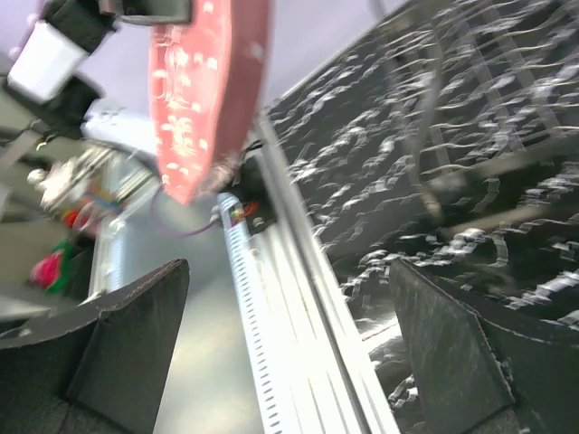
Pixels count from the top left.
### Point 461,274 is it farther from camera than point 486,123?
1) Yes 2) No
2)

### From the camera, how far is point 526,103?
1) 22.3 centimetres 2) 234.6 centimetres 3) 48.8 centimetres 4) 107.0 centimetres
3)

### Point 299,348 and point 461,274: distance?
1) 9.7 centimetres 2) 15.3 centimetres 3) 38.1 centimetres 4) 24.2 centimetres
4)

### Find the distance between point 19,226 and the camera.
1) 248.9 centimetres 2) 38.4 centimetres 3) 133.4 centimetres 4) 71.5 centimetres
1)

